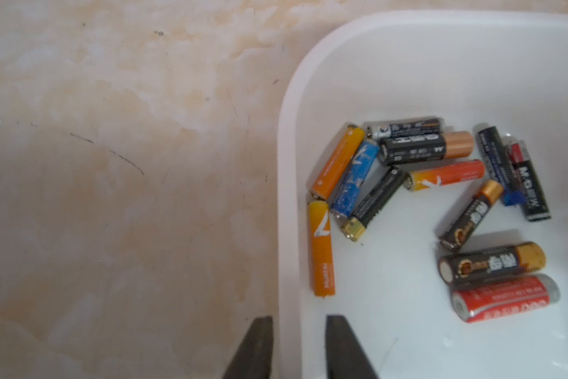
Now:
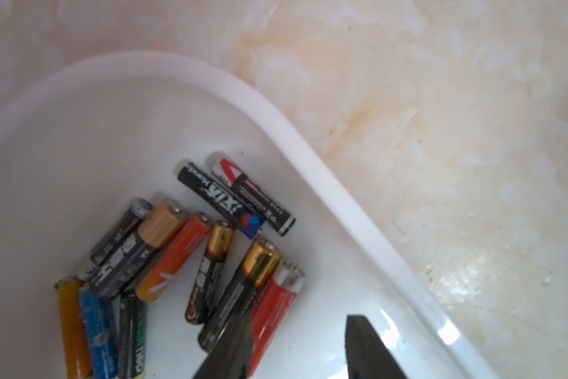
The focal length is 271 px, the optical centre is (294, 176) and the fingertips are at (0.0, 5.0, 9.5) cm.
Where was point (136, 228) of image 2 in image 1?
[439, 132]
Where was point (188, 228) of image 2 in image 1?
[473, 162]
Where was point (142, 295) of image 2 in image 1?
[415, 180]
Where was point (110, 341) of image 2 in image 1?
[362, 189]
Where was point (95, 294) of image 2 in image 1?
[382, 150]
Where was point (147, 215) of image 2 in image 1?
[451, 131]
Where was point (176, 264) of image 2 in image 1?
[449, 179]
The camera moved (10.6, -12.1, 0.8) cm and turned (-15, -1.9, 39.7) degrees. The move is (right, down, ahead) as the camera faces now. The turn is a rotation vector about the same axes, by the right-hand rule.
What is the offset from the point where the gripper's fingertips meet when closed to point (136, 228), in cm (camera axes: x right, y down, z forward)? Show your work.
Match in image 1: (439, 132)
Lens distortion: small
With the camera's turn undone = (439, 132) rotated by (15, 1.9, -39.7) degrees = (373, -44)
Parallax in y = -44 - 228 = -272 px
Pixels from centre = -44 - 176 = -220 px
Depth = (focal length * move down - pixels from centre * move ahead) / parallax = (271 * (-12.1) - (-220) * 0.8) / (-272) = (-3279.1 - (-176)) / (-272) = -3103.1 / (-272) = 11.4 cm
Right of the camera ~ -6.7 cm
Down from the camera ~ 2.0 cm
Offset = (right, down, depth) - fingertips = (-6.7, 2.0, 11.4) - (0.0, 5.0, 9.5) = (-6.7, -3.0, 1.9) cm
Between the fingers? no
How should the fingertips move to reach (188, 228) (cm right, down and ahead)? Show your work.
Match in image 1: (473, 162)
Lens distortion: small
With the camera's turn undone = (473, 162) rotated by (15, 1.9, -39.7) degrees = (424, -41)
Parallax in y = -41 - 228 = -269 px
Pixels from centre = -41 - 176 = -217 px
Depth = (focal length * move down - pixels from centre * move ahead) / parallax = (271 * (-12.1) - (-217) * 0.8) / (-269) = (-3279.1 - (-173.6)) / (-269) = -3105.5 / (-269) = 11.5 cm
Right of the camera = (x - centre x) * depth / focal length = (188 - 294) * 11.5 / 271 = -4.5 cm
Down from the camera = (y - centre y) * depth / focal length = (228 - 176) * 11.5 / 271 = 2.2 cm
Offset = (right, down, depth) - fingertips = (-4.5, 2.2, 11.5) - (0.0, 5.0, 9.5) = (-4.5, -2.8, 2.0) cm
Between the fingers? no
